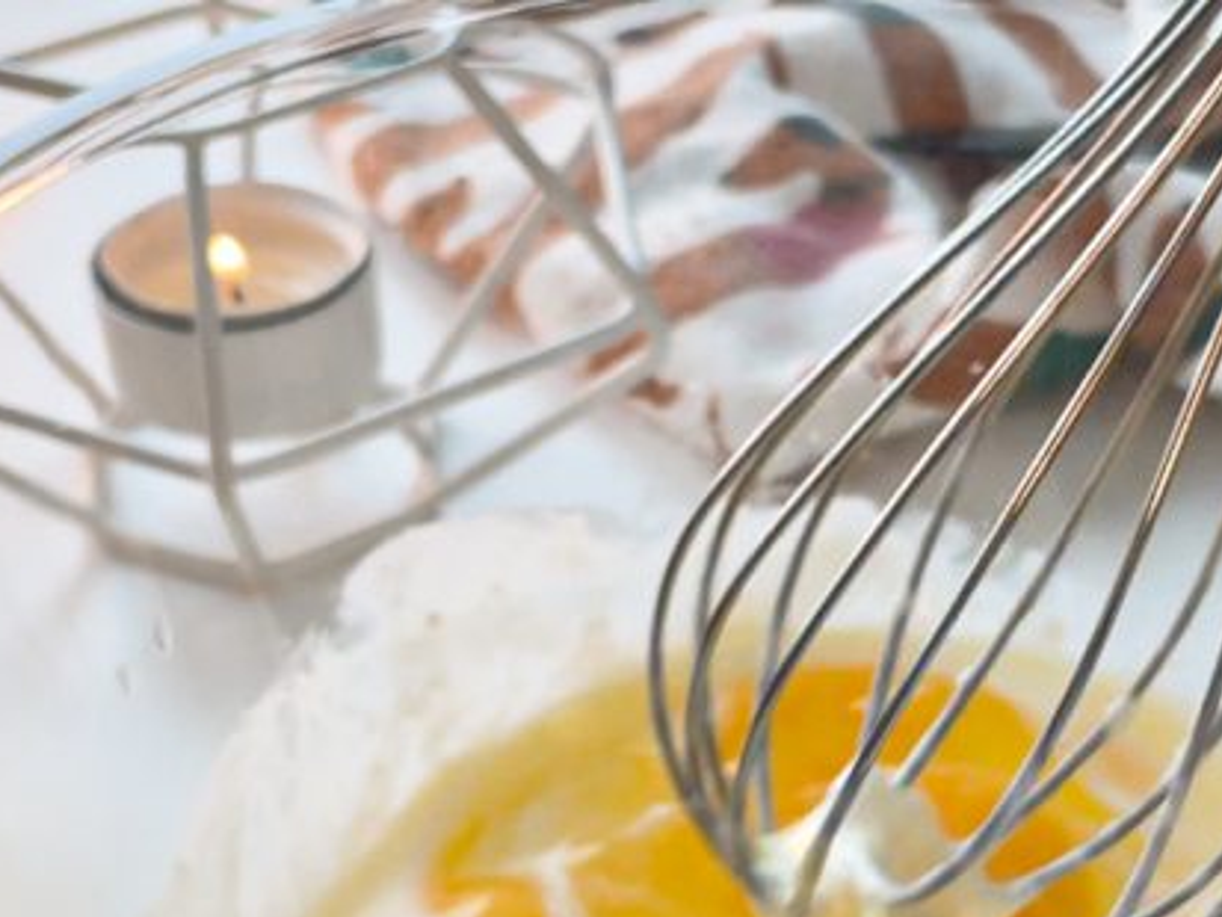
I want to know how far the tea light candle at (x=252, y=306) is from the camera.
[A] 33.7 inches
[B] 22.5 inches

[B] 22.5 inches

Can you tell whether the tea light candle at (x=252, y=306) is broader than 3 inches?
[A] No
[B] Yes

[A] No

